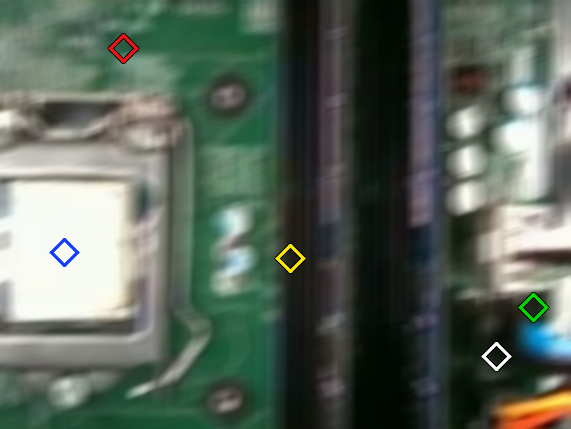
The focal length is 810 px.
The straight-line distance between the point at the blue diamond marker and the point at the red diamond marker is 2.1in.
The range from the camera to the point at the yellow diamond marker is 7.9in.
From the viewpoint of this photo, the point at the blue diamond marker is 7.6in away.
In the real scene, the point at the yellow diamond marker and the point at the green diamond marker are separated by 2.3in, point to point.
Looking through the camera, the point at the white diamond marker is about 7.1in away.
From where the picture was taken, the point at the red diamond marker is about 7.8in away.
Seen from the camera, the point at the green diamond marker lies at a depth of 7.7in.
